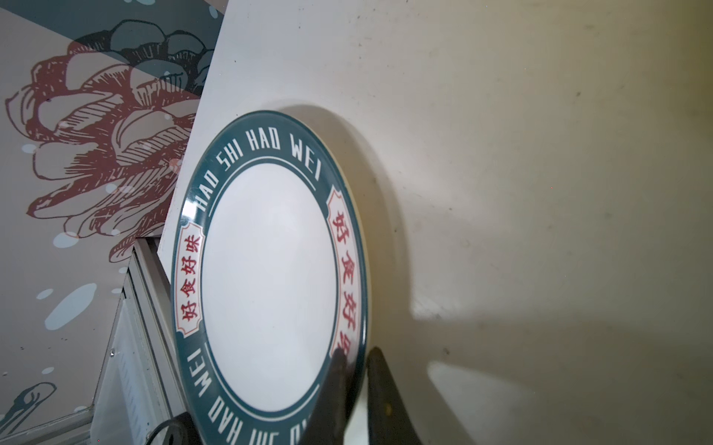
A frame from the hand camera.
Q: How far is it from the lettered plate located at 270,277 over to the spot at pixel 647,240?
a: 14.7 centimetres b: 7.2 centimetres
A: a
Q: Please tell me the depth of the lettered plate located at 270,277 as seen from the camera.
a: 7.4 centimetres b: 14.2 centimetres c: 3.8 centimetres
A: b
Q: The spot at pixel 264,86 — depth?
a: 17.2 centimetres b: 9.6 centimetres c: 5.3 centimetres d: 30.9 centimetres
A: a
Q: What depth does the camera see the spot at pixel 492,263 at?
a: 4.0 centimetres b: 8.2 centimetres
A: b
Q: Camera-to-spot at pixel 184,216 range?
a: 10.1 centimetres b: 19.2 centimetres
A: b
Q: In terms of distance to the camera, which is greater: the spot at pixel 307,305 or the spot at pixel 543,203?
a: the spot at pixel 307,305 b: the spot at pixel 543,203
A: a
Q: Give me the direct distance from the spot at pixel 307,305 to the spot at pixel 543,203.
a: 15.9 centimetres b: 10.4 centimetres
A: b
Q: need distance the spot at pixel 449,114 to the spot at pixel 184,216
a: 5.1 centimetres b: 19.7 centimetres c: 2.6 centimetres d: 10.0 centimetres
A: b
